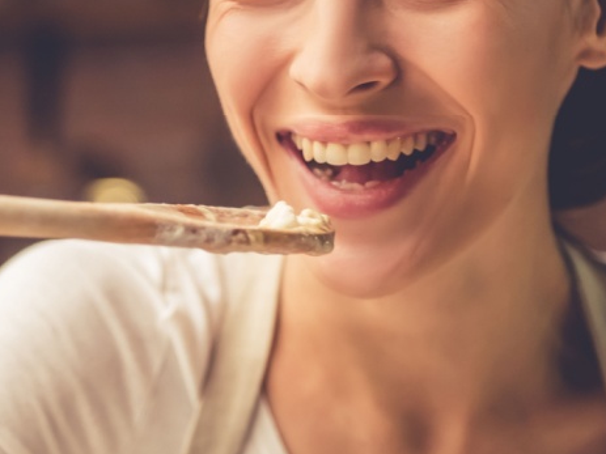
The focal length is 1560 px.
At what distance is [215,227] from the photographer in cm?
105

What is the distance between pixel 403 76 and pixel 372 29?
5 cm

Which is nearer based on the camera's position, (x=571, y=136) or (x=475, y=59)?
(x=475, y=59)

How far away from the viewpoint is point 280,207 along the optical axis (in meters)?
1.19

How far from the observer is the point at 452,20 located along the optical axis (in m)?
1.23

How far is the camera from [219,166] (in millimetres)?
3597

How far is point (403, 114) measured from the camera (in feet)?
4.05

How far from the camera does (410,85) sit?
124cm

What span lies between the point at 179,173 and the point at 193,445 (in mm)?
2258

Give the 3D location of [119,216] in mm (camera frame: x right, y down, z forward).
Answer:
(-111, -6, 950)

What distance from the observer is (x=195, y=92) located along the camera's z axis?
11.9 ft

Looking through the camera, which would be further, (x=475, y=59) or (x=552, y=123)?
(x=552, y=123)

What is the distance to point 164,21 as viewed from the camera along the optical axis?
346cm

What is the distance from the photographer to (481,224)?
1.30m

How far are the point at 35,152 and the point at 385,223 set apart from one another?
7.46ft

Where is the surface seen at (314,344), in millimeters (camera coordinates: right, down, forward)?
(10, 107, 1448)

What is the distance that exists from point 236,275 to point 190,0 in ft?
6.55

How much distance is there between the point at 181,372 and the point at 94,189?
1924 millimetres

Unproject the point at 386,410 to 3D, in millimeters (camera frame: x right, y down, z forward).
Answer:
(75, 166, 1462)

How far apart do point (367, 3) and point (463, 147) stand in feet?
0.46
